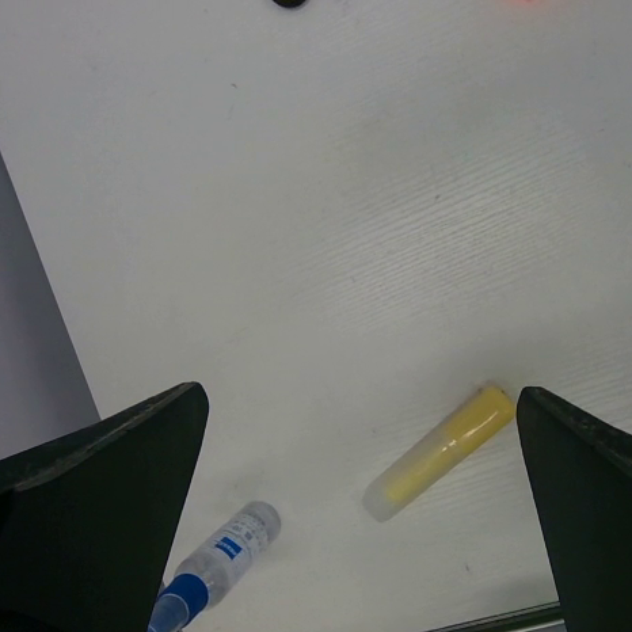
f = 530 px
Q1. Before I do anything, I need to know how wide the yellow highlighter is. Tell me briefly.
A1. The real width of the yellow highlighter is roughly 2.4 centimeters.

